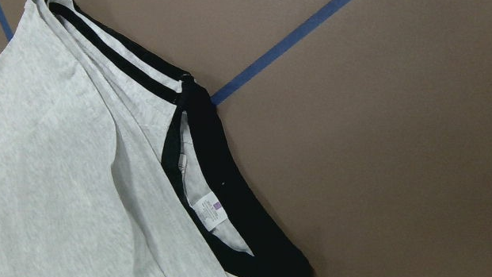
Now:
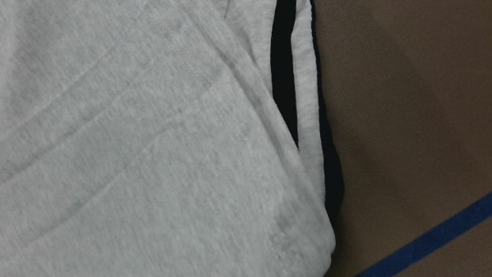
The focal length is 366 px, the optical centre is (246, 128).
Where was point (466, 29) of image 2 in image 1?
out of view
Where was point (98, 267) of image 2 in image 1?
out of view
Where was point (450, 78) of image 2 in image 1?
out of view
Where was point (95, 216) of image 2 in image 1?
out of view
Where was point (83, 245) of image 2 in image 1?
out of view
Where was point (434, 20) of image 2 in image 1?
out of view
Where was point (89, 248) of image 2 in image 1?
out of view
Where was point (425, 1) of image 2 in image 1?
out of view
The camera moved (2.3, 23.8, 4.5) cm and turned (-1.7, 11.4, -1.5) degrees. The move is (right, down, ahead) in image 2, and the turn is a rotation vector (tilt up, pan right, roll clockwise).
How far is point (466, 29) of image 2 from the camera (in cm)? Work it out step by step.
Same point in image 1: out of view, so can't triangulate
Estimated depth ≈ 19.5 cm
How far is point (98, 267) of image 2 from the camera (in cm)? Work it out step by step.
Same point in image 1: out of view, so can't triangulate
Estimated depth ≈ 21.1 cm
